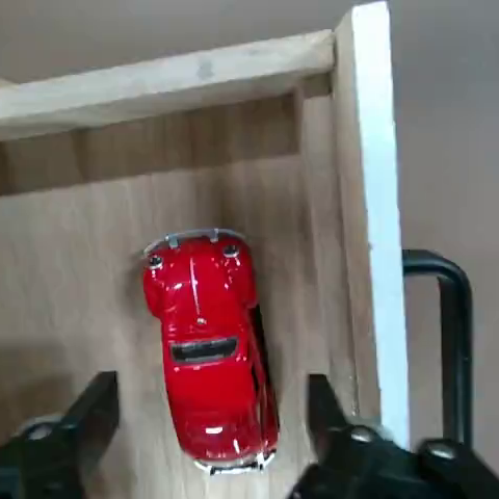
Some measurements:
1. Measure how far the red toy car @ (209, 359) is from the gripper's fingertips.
Distance is 1.3cm.
